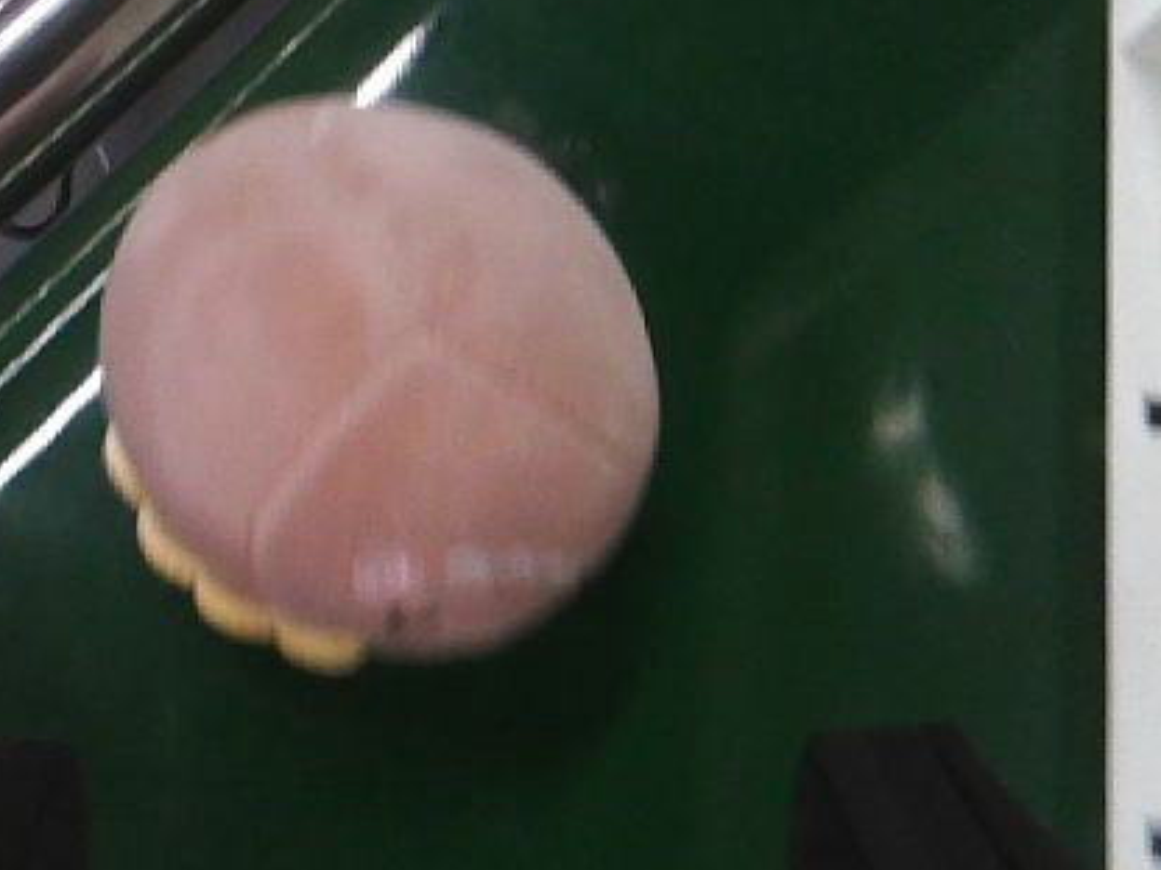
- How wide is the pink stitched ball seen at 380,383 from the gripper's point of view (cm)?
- 9.0 centimetres
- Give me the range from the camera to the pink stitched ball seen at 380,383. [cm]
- 20.0 centimetres
